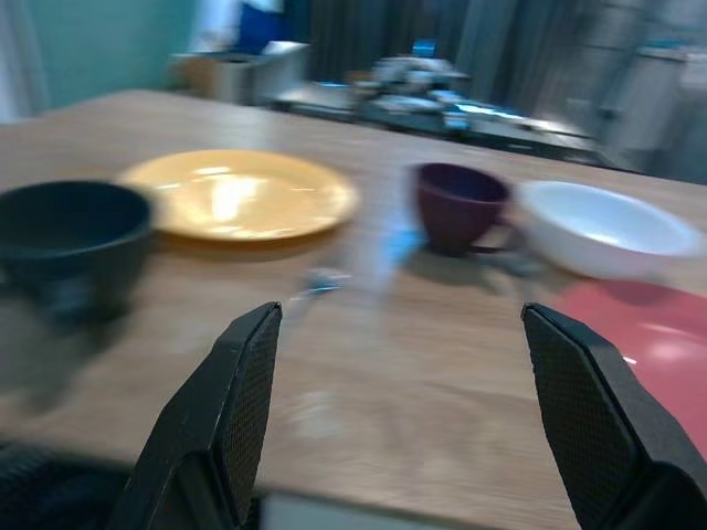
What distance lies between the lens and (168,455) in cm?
6.3

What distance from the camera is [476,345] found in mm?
305

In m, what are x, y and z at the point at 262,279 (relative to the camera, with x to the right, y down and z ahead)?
(-0.067, 0.017, 0.334)

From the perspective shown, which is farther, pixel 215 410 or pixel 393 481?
pixel 393 481

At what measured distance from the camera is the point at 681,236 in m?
0.409

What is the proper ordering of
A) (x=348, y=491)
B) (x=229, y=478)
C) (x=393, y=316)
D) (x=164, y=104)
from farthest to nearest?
(x=164, y=104), (x=393, y=316), (x=348, y=491), (x=229, y=478)

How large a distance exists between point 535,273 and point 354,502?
0.890ft

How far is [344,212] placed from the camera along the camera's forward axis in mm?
420

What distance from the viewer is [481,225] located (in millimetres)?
372

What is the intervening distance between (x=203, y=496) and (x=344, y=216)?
0.384 meters

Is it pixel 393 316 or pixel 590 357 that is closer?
pixel 590 357

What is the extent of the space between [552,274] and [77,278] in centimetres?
36.1

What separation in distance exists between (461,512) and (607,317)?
0.210 m

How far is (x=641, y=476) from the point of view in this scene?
0.064 metres

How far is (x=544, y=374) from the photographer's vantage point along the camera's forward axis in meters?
0.096

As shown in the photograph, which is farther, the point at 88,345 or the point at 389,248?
the point at 389,248

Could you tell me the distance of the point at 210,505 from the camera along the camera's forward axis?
6.7 cm

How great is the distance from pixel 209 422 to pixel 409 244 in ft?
1.151

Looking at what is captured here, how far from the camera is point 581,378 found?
8.0cm

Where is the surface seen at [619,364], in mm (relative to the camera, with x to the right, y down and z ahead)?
(47, 19, 78)

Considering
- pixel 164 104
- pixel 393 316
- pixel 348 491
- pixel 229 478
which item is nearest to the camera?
pixel 229 478

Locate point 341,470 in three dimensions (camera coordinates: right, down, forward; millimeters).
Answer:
(-5, 101, 210)

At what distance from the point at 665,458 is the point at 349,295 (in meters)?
0.273
